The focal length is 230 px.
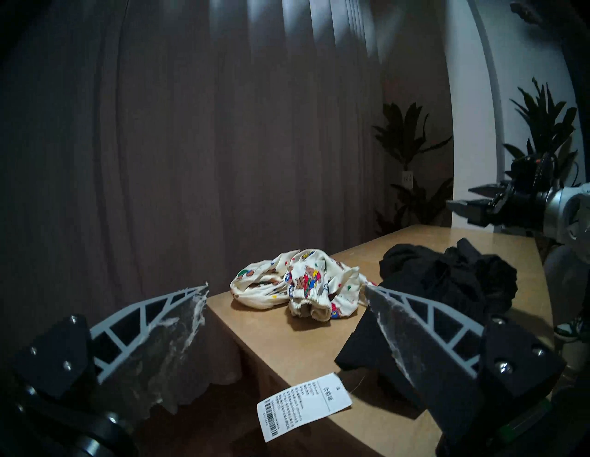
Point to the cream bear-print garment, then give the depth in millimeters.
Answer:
[299, 295], 362 millimeters

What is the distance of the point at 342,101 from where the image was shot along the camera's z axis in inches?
56.58

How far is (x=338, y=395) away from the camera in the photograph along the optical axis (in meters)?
0.234

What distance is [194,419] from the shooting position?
0.864 m

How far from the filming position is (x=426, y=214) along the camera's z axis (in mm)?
1503

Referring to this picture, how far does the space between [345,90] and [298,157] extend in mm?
644

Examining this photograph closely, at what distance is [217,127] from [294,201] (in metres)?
0.552

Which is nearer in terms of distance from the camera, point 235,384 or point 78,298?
point 78,298

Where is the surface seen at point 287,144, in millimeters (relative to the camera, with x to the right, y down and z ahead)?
(-16, -455, 1209)

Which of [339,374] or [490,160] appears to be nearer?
[339,374]

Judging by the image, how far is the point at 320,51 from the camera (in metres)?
1.310

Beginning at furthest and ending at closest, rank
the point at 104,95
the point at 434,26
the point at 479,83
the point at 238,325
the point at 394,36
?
the point at 394,36 > the point at 434,26 > the point at 479,83 > the point at 104,95 > the point at 238,325

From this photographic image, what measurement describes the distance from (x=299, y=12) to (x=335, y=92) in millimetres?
552

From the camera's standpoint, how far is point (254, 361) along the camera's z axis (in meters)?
0.320

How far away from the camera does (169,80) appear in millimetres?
835

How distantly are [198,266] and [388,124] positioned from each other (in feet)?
5.811

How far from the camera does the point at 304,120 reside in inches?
49.83

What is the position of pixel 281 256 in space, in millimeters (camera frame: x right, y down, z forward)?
(-21, 65, 502)
